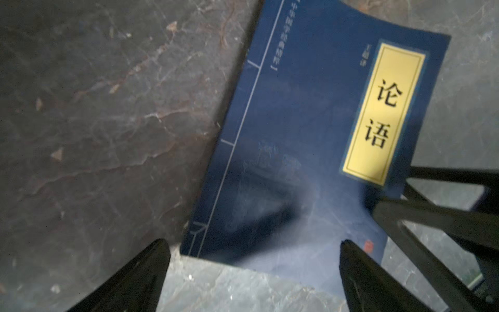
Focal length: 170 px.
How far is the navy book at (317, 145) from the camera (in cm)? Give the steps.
True size: about 13.1 cm
Opposite edges: (226, 116), (407, 174)
Apparent size = sqrt((407 - 226)^2 + (174 - 116)^2) = 190 px
Distance = focal length * true size / apparent size = 170 * 13.1 / 190 = 11.7 cm
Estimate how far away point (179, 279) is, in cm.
11.3
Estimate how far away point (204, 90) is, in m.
0.110
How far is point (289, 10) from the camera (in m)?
0.115
